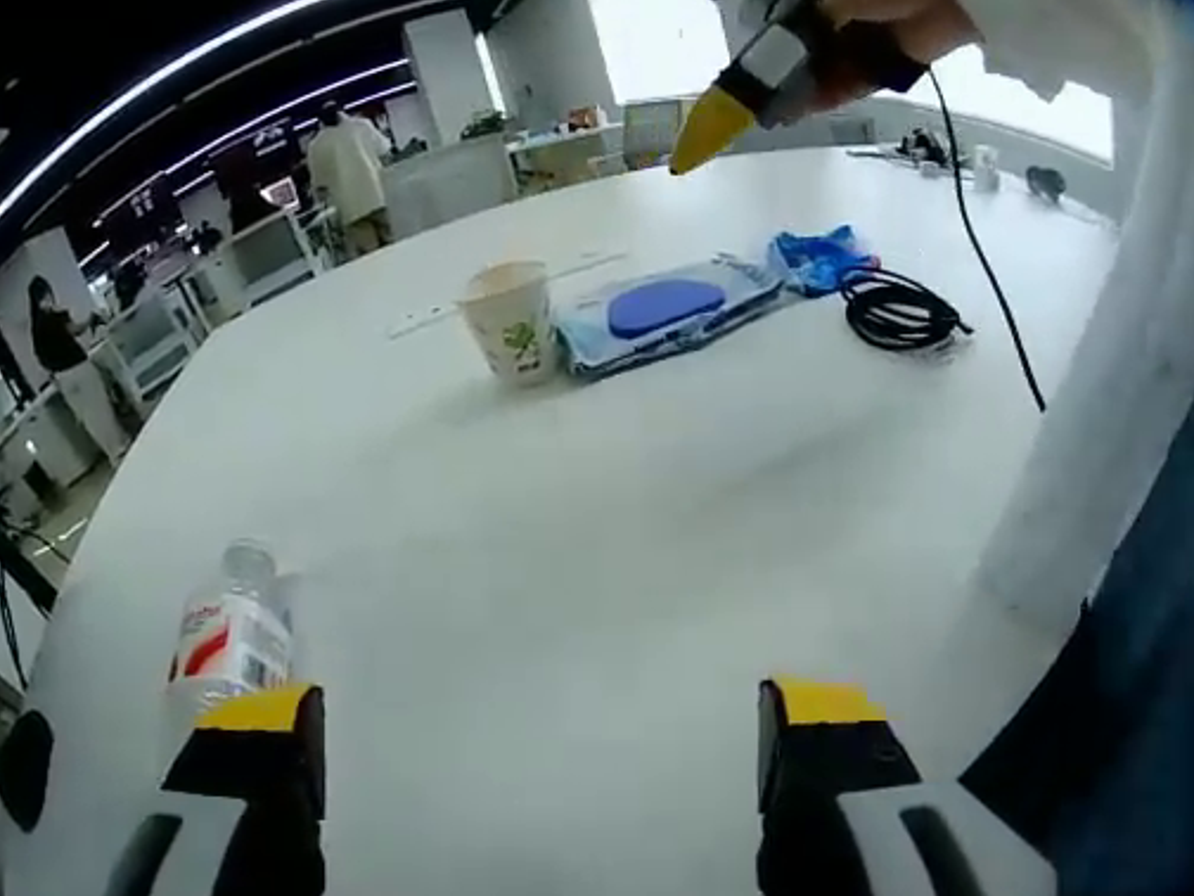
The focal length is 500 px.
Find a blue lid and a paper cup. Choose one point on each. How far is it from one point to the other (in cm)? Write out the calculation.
Blue lid: at (650, 306), depth ≈ 39.8 cm
Paper cup: at (503, 306), depth ≈ 32.8 cm
Difference across the image ≈ 12.0 cm
Depth difference = 39.8 - 32.8 = 7.0 cm
Distance = √(difference across the image² + depth difference²) = √(12.0² + 7.0²) = 13.9 cm
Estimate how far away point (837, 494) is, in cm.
22.7
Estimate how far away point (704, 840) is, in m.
0.130
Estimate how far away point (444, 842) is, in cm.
14.8
